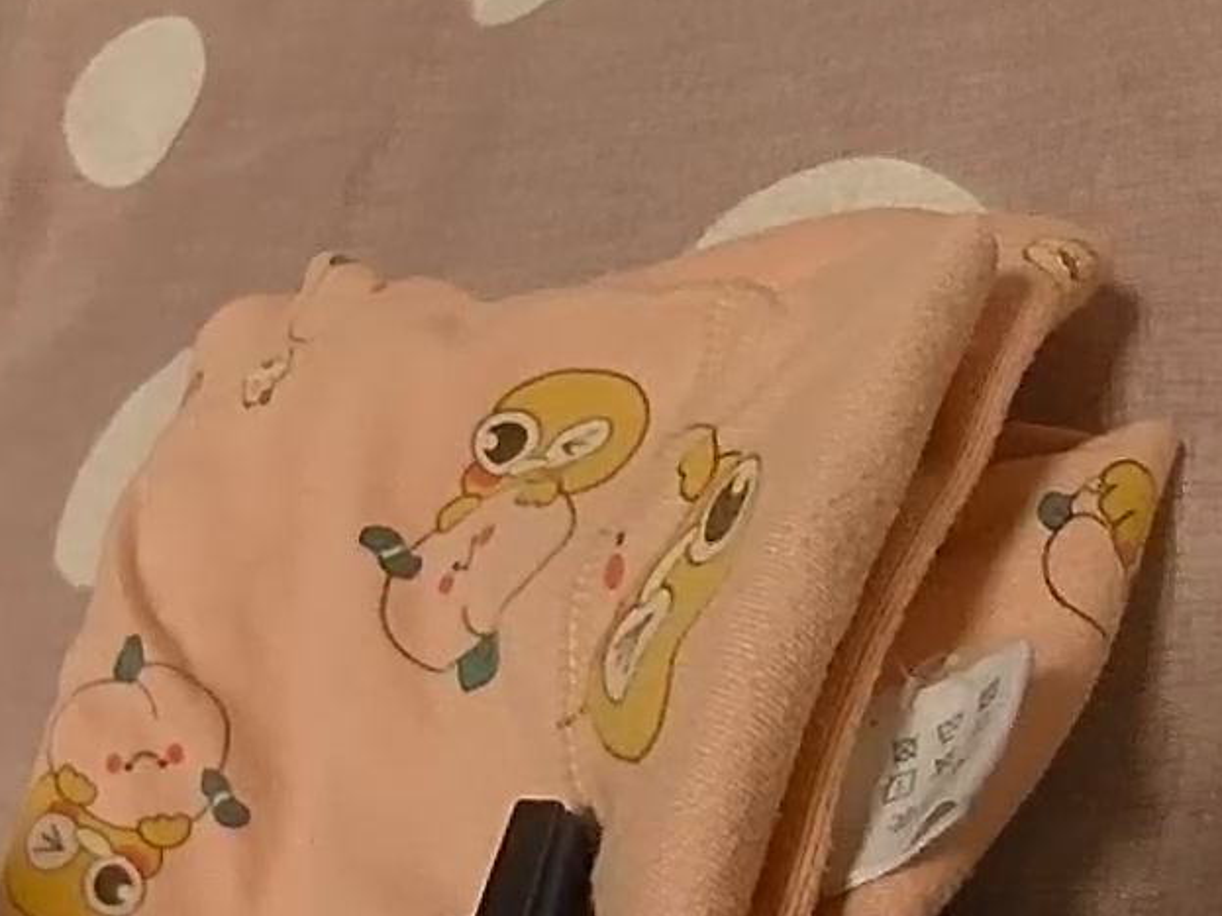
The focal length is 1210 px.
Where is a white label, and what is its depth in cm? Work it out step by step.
Position in the image: (928, 762)
Edge pixels: (871, 725), (979, 790)
Size in the image = sqrt((979 - 871)^2 + (790 - 725)^2) = 126 px
Physical size: about 1.1 cm
Depth = focal length * physical size / size in the image = 1210 * 1.1 / 126 = 10.6 cm
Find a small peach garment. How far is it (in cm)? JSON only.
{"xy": [711, 548], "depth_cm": 12.2}
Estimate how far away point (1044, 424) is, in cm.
15.2
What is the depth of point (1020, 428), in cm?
14.9
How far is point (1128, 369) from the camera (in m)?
0.15
